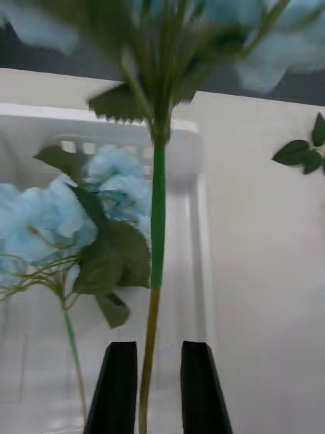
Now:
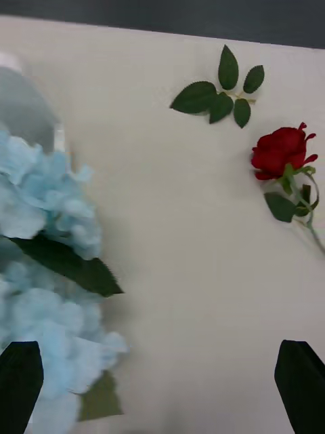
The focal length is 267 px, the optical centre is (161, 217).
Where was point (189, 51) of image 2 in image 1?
[284, 114]
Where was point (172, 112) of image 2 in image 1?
[272, 164]
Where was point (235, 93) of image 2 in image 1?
[322, 149]
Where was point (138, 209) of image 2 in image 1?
[251, 242]
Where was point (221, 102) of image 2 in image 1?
[313, 157]
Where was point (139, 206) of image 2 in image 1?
[251, 240]
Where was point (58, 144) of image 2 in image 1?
[200, 187]
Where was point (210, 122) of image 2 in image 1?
[305, 173]
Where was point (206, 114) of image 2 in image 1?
[301, 166]
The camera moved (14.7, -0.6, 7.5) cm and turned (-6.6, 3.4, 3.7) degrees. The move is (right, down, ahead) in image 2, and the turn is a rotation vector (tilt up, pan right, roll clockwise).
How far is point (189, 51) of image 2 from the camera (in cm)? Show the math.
In image 1: (284, 114)
Lens distortion: small
With the camera's turn undone = (284, 114) rotated by (6.6, -3.4, -3.7) degrees = (263, 72)
Parallax in x = 263 − 189 = 74 px
Pixels from centre = 263 − 161 = 102 px
Depth = (focal length × move right − pixels from centre × move ahead) / parallax = (267 × 14.7 − 102 × 7.5) / 74 = (3924.9 − 765) / 74 = 3159.9 / 74 = 42.7 cm
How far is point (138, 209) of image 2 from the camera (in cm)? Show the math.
In image 1: (251, 242)
Lens distortion: small
With the camera's turn undone = (251, 242) rotated by (6.6, -3.4, -3.7) degrees = (234, 206)
Parallax in x = 234 − 138 = 96 px
Pixels from centre = 234 − 161 = 73 px
Depth = (focal length × move right − pixels from centre × move ahead) / parallax = (267 × 14.7 − 73 × 7.5) / 96 = (3924.9 − 547.5) / 96 = 3377.4 / 96 = 35.2 cm
